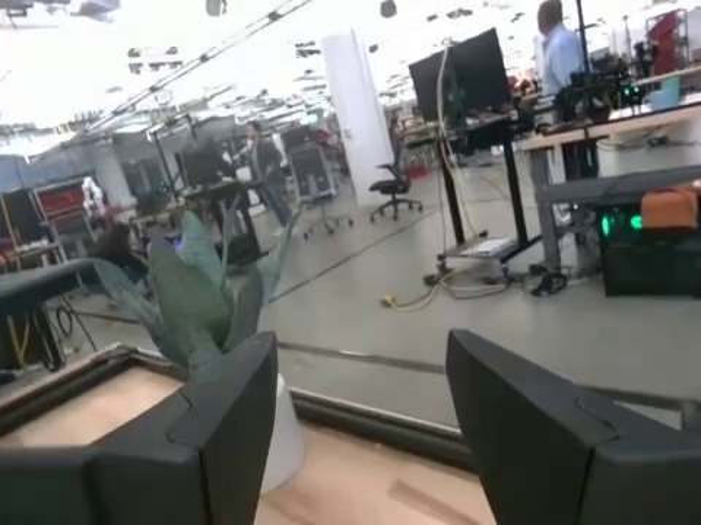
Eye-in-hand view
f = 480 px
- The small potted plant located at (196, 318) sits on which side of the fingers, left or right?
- Going by the photo, left.
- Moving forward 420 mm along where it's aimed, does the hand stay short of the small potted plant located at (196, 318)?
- No
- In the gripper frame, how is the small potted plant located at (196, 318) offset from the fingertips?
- Move 105 mm left, 114 mm down and 239 mm forward.
